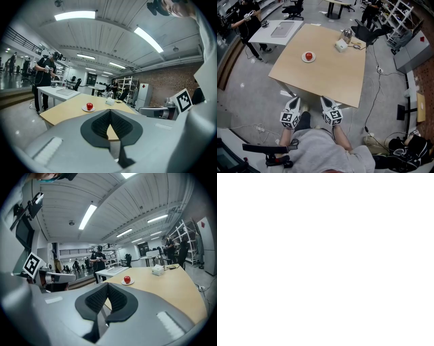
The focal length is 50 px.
### What is the direct line distance between the apple seen at (89,106) and pixel (145,69)? A rough figure will do.
Just about 11 feet.

### What distance separates pixel (107,75) from the camera? A rough figure will do.
18 feet, roughly.

### Which is the more faraway one, pixel (145,69) or the apple seen at (89,106)?
Pixel (145,69) is the farther one.

